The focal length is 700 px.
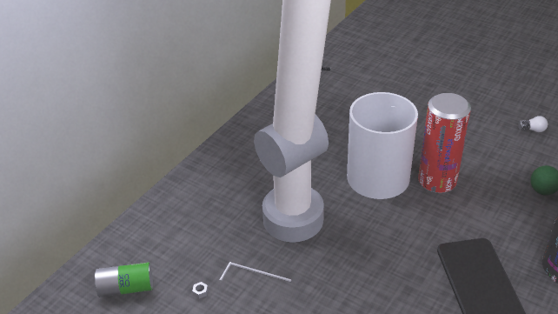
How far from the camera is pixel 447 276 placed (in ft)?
2.705

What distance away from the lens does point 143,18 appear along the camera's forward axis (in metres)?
1.268

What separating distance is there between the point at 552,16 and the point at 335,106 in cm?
49.1

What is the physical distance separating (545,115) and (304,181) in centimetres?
44.8

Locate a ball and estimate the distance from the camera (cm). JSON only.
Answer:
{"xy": [546, 180], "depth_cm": 89.8}

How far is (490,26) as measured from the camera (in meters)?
1.254

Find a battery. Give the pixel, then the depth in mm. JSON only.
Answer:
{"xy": [123, 279], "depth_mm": 805}

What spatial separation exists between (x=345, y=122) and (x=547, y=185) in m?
0.309

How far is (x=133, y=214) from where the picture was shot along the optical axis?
924 mm

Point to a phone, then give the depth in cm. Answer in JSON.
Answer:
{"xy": [483, 290], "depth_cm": 79.8}

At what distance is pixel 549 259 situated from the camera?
803mm

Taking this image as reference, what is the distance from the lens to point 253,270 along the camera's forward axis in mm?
842

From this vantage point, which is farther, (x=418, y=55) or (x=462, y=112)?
(x=418, y=55)

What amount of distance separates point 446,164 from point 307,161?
204 millimetres

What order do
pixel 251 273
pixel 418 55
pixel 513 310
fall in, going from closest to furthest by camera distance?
pixel 513 310
pixel 251 273
pixel 418 55

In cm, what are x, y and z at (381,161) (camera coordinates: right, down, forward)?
(13.2, 0.6, 88.5)

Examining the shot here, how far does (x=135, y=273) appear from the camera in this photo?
0.807 m

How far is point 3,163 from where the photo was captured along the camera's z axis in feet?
3.653

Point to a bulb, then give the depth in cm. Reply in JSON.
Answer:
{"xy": [534, 124], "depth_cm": 101.0}

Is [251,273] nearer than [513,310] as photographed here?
No

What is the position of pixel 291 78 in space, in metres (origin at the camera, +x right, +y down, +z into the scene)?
(0.013, -0.080, 0.715)
